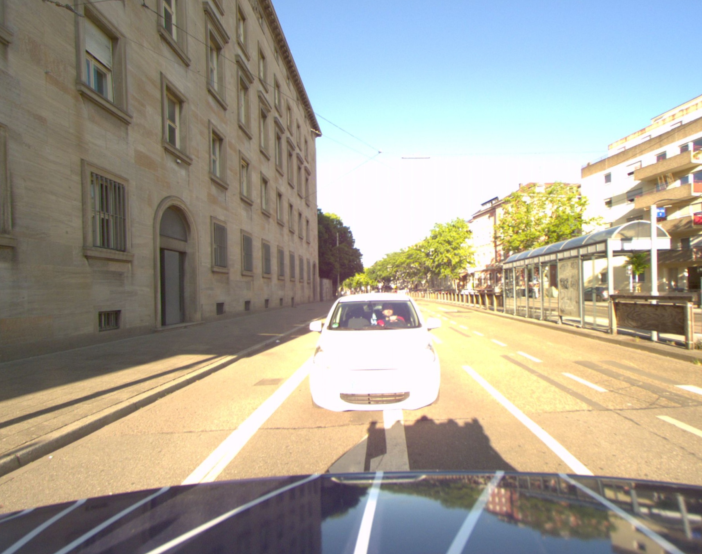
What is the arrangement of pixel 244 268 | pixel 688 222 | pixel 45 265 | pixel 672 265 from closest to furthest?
pixel 45 265
pixel 244 268
pixel 688 222
pixel 672 265

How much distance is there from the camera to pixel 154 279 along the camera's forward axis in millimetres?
12162

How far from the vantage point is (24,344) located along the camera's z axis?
26.1ft

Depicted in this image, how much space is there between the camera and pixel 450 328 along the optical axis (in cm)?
1375

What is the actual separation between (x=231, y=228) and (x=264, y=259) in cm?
481

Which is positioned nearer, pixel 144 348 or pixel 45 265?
pixel 45 265

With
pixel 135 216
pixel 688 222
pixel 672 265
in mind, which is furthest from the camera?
pixel 672 265

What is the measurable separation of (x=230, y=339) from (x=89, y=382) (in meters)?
5.31

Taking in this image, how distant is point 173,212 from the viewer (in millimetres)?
13867

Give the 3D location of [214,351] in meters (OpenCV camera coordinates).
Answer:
(-3.58, 2.00, 9.71)

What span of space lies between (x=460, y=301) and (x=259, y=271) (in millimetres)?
15154

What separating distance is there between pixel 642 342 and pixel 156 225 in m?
14.7

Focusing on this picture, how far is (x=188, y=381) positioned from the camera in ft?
22.3

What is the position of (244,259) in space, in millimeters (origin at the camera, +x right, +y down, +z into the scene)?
(-5647, -866, 19756)

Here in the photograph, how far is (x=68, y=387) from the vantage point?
250 inches

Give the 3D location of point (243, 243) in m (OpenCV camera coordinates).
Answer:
(-5.65, -1.78, 19.76)

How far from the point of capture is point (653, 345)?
24.7 feet

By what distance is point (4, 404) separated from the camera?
541cm

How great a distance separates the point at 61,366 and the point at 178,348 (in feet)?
8.36

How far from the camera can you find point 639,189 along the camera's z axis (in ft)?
112

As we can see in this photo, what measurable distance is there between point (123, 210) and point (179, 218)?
134 inches

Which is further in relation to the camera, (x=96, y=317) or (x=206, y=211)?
(x=206, y=211)

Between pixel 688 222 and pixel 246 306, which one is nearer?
pixel 246 306
